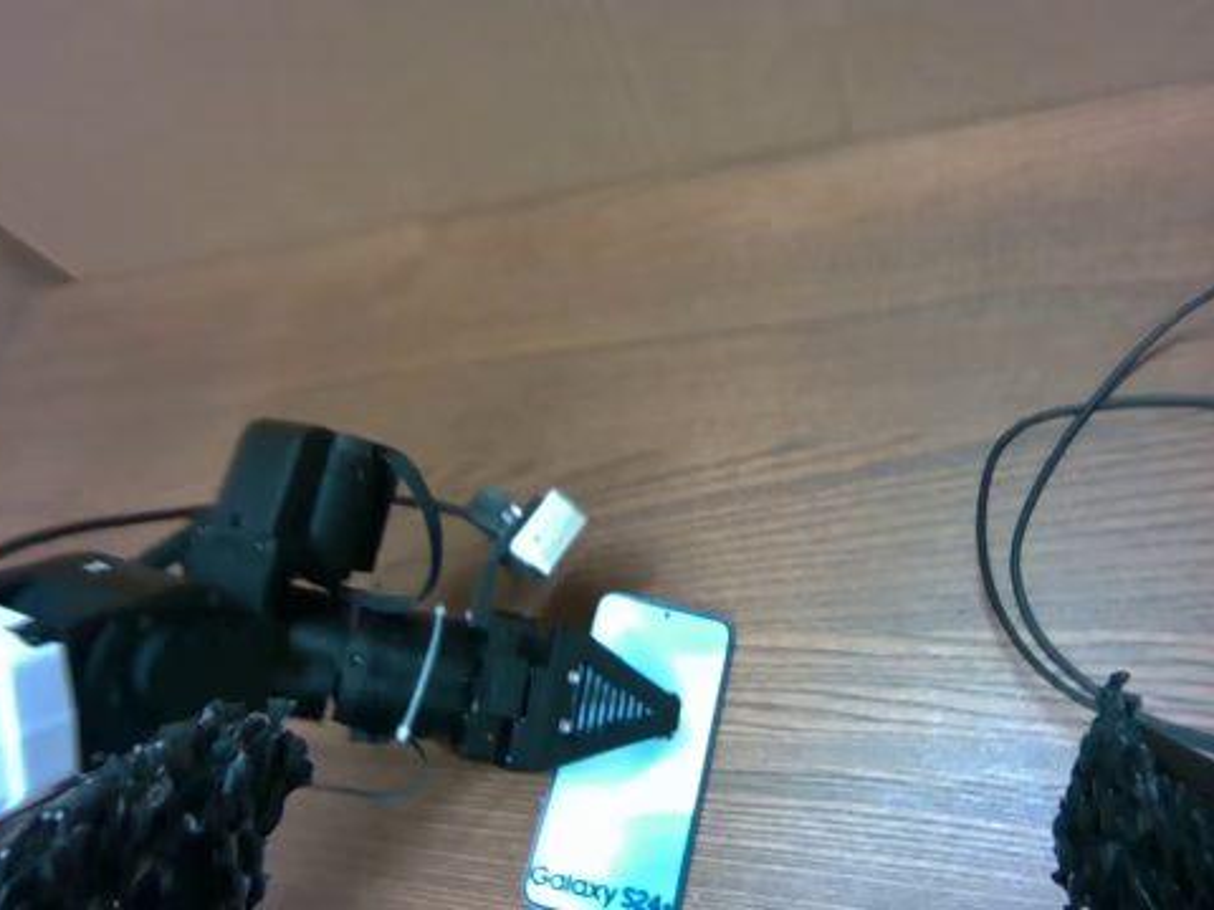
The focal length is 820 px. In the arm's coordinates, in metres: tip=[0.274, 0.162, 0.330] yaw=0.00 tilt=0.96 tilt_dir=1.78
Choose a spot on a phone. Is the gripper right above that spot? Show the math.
Phone: at (608, 860)
Spot straight below the gripper: (900, 865)
Offset right in the image ~ -0.141 m
Offset up in the image ~ 0.003 m
Image right, in the arm's axes = (cos(yaw), sin(yaw)) = (cos(0.00), sin(0.00)) = (1.000, 0.000)
Image up, in the arm's axes = (-sin(yaw), cos(yaw)) = (0.000, 1.000)
Move = offset right * image right + offset up * image up = -0.141 * (1.000, 0.000) + 0.003 * (0.000, 1.000) = (-0.141, 0.003) m
New position = tip + move = (0.274, 0.162) + (-0.141, 0.003) = (0.133, 0.165) m
Length of the move = sqrt((-0.141)**2 + 0.003**2) = 0.141 m
Lined up (within 0.02 m)? 0.141 >= 0.02, so no
